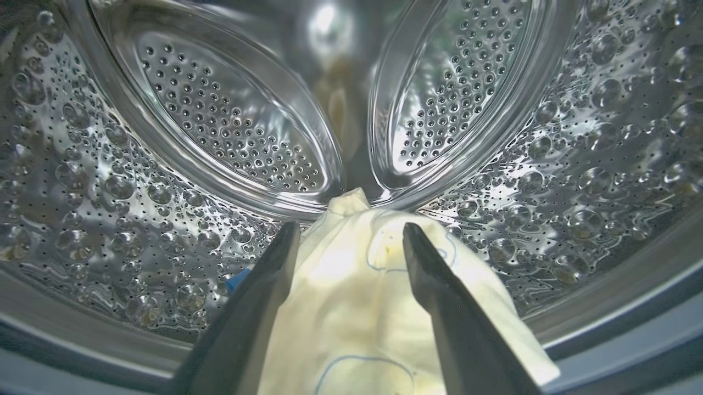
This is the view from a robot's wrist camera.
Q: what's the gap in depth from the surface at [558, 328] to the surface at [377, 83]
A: 16.1 centimetres
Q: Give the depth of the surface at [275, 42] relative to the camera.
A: 25.9 centimetres
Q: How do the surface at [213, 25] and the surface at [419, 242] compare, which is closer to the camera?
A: the surface at [419, 242]
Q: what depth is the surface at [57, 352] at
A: 11.0 centimetres
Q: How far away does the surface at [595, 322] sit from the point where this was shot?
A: 12.6 centimetres
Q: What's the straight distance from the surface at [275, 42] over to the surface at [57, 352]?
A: 26.8 centimetres
